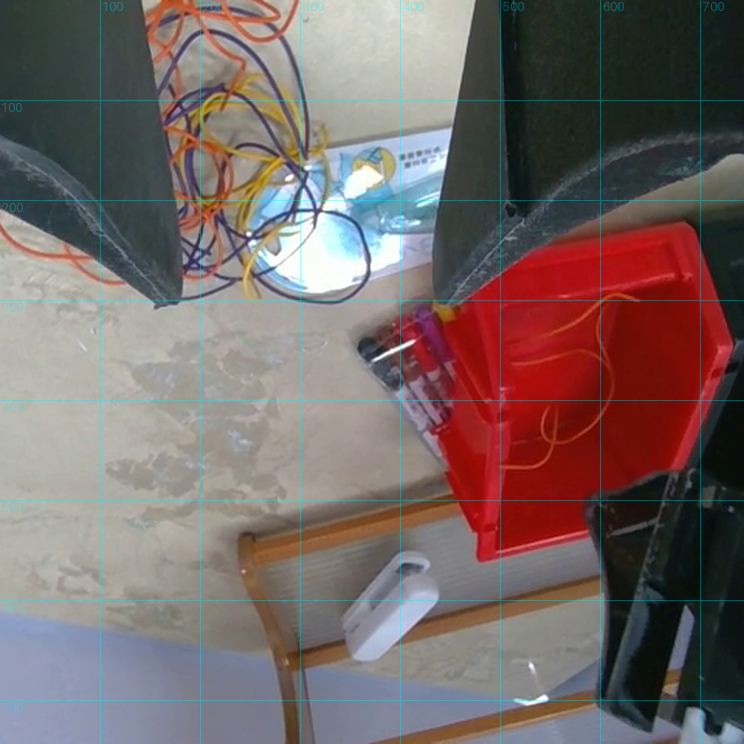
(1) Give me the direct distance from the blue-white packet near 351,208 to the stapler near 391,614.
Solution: 31 centimeters.
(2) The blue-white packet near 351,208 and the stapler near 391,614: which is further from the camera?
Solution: The stapler.
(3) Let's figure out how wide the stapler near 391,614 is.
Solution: 4 centimeters.
